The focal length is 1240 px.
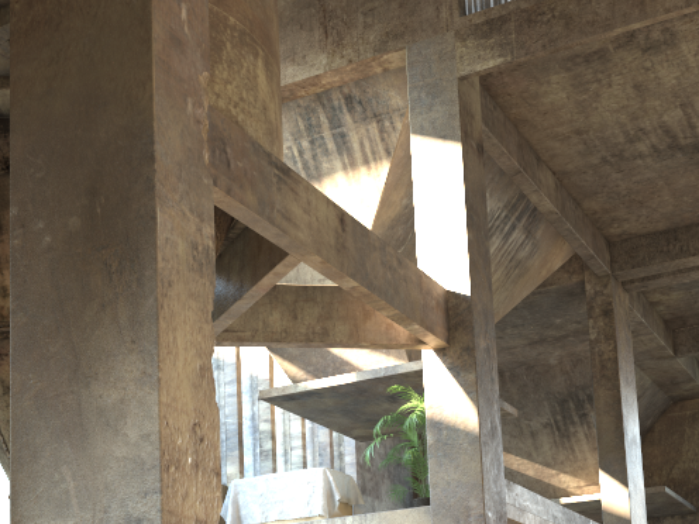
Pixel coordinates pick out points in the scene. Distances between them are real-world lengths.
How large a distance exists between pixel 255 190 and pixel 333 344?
3.52 metres

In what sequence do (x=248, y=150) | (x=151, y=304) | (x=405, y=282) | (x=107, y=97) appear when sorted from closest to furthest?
(x=151, y=304), (x=107, y=97), (x=248, y=150), (x=405, y=282)

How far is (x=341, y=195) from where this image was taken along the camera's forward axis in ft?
53.9

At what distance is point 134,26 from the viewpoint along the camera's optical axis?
772cm

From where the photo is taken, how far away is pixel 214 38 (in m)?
10.5

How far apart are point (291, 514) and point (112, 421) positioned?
856 cm

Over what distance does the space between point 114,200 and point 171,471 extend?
1.66 metres

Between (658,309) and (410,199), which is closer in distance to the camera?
(410,199)

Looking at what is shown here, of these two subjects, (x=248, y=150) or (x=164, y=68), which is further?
(x=248, y=150)

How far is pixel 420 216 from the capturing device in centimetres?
1445

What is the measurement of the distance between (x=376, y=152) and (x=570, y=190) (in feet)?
14.1

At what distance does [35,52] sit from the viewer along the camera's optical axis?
804 cm

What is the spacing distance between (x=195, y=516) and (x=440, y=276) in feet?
24.8

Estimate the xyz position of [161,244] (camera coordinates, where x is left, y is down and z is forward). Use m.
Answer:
(1.07, -0.10, 7.20)

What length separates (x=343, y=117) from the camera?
52.8 ft

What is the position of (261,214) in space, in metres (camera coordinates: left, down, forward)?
(0.72, -0.37, 10.34)

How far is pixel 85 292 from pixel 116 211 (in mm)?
497

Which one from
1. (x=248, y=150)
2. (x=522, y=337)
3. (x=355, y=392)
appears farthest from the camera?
(x=522, y=337)

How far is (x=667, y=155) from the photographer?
18.3m

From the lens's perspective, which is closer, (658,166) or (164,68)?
(164,68)

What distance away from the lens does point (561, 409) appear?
2606cm

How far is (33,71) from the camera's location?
8.01 m

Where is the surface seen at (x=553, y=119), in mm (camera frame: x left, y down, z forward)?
(-2641, -1795, 17111)
